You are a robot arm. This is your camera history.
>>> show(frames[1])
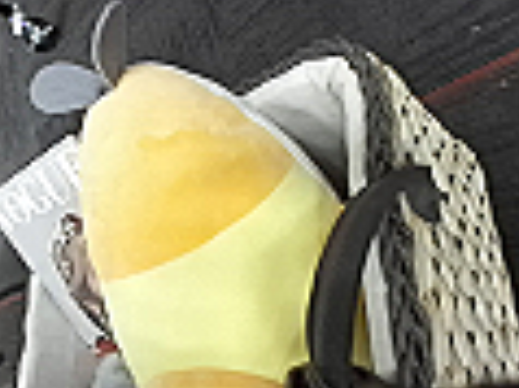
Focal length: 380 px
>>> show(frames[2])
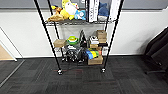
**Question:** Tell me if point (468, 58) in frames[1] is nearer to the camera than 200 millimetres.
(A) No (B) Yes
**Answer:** (A) No

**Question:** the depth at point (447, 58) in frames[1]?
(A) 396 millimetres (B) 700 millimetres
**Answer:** (A) 396 millimetres

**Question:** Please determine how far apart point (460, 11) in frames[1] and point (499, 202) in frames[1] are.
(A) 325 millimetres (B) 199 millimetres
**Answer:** (B) 199 millimetres

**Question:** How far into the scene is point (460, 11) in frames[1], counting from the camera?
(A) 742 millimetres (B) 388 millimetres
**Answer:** (B) 388 millimetres

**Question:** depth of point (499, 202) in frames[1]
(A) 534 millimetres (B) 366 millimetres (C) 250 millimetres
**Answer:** (B) 366 millimetres

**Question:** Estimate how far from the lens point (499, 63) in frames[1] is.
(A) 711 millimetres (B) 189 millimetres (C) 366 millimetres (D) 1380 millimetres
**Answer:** (C) 366 millimetres

